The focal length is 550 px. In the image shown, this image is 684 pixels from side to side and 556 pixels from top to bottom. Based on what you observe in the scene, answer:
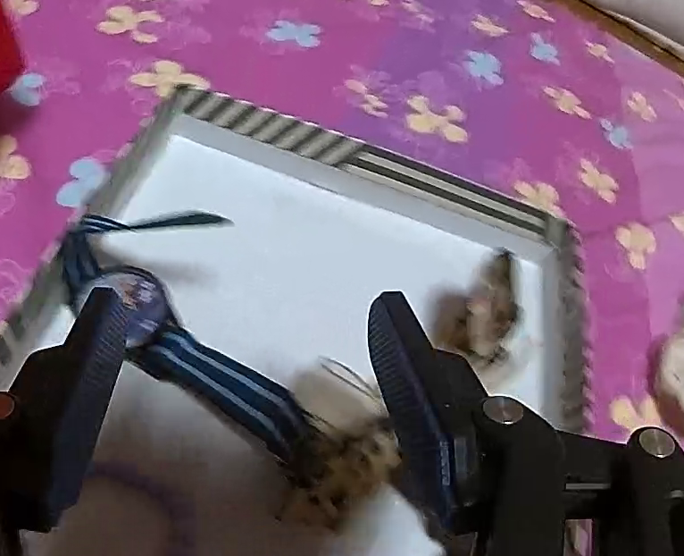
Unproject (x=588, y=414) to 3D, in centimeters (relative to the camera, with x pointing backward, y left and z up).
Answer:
(-21.6, -10.7, -6.2)

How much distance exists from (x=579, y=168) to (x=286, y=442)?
0.996 ft

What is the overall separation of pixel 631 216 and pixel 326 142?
0.802 feet

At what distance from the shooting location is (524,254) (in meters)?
0.299

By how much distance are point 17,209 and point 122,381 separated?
0.102 meters

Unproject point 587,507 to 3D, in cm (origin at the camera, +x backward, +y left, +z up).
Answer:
(-7.8, -4.0, -3.8)

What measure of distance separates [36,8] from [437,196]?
0.302m

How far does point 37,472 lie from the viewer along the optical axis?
67 millimetres

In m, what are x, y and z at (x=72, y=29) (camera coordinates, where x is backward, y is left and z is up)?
(-0.308, 0.179, 0.164)

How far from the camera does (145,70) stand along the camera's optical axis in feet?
1.000

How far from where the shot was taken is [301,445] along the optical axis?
0.605 ft

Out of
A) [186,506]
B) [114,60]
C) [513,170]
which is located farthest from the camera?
[513,170]

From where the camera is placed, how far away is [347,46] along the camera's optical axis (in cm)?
37.7

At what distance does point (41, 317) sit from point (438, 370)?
161mm

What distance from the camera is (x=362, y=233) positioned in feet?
0.913

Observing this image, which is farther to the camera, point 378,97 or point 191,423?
point 378,97

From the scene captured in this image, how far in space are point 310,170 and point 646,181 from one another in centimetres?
29.3

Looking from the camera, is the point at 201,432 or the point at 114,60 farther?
the point at 114,60

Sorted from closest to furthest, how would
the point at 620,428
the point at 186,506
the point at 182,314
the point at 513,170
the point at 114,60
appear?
1. the point at 186,506
2. the point at 182,314
3. the point at 620,428
4. the point at 114,60
5. the point at 513,170

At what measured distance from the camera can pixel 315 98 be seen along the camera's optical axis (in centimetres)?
33.4

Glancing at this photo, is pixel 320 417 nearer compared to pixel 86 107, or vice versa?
pixel 320 417

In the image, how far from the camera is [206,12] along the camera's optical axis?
356 mm

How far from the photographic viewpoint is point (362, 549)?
0.195 metres
